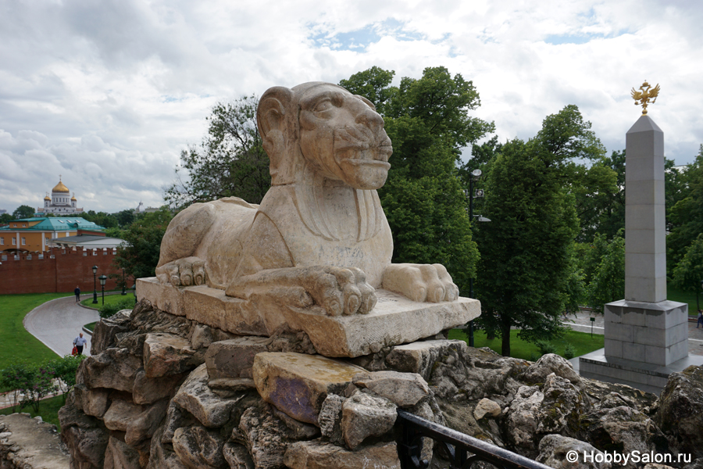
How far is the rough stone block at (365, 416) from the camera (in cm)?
210.9
